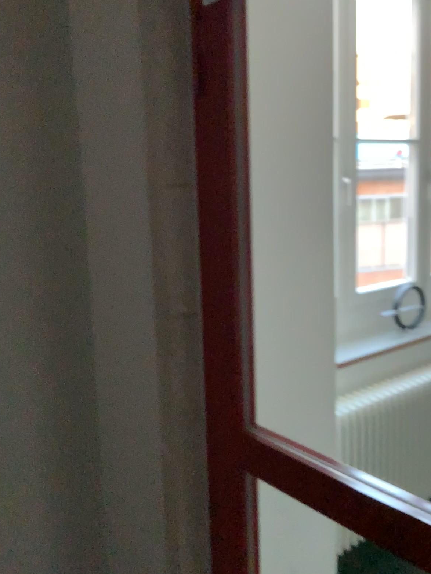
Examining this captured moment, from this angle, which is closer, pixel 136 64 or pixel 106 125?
pixel 136 64

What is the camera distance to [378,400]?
98.6 inches

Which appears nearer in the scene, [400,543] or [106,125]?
[400,543]

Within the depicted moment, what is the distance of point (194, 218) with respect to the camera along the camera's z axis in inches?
54.4

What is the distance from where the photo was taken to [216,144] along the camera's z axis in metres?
1.31

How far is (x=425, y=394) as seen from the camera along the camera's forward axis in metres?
2.68

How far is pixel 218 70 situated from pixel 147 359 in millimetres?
737

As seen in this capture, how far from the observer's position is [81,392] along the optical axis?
1801 millimetres

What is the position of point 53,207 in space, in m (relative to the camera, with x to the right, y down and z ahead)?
(-0.46, -0.22, 1.67)

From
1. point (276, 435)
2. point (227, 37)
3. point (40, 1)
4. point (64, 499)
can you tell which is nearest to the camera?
point (227, 37)

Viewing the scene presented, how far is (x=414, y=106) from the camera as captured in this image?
301 cm

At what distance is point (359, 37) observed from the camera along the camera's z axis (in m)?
3.90

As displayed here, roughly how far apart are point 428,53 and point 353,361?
64.0 inches

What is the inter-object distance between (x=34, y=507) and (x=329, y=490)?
983mm

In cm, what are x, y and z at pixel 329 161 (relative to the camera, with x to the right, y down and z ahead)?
(35, -39, 182)

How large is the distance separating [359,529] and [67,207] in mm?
1130

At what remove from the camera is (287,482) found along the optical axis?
1.27 metres

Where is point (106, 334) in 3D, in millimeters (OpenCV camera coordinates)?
(-319, 137, 1748)

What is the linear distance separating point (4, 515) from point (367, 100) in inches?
138

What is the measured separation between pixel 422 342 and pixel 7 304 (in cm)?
208

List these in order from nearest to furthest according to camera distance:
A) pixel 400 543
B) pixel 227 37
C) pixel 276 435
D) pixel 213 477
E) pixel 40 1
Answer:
pixel 400 543, pixel 227 37, pixel 276 435, pixel 213 477, pixel 40 1

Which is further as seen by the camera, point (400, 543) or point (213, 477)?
point (213, 477)

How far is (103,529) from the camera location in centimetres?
191
